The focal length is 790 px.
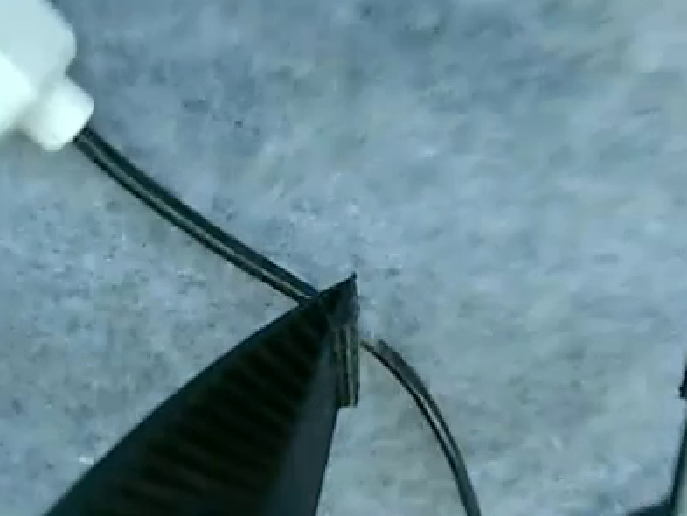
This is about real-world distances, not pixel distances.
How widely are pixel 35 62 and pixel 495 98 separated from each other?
73 millimetres

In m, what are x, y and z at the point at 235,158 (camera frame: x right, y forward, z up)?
(-0.020, 0.144, 0.018)

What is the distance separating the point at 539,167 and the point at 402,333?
0.045 metres

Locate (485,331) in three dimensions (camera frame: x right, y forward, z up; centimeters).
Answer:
(2.9, 16.2, -1.5)

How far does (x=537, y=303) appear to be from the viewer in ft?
0.515

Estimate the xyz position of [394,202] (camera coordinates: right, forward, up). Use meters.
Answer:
(0.009, 0.147, 0.010)

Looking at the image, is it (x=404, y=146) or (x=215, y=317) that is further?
(x=215, y=317)

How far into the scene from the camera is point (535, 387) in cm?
16.9

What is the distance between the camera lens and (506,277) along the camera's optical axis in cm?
15.4

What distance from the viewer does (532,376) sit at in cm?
16.7

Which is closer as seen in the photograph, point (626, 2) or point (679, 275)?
point (626, 2)

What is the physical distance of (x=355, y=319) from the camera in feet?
0.404

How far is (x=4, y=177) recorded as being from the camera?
149 mm

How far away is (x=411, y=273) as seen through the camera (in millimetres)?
155

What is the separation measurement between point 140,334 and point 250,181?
0.142ft

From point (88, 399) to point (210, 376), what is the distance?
80mm

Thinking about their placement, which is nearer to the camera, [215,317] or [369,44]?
[369,44]

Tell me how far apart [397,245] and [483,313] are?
24 millimetres

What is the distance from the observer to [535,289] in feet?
0.510

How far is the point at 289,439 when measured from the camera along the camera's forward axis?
9.8 cm

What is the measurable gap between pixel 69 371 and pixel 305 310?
7.5cm
